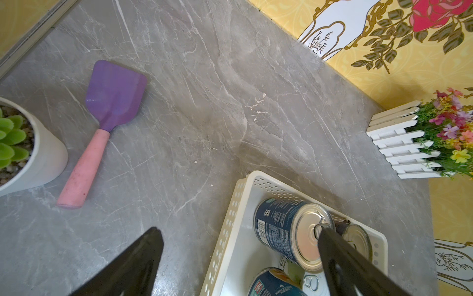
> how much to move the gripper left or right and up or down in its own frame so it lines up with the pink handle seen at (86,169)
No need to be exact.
Left by 20 cm, then down by 4 cm.
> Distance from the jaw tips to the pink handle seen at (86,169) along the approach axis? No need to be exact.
12 cm.
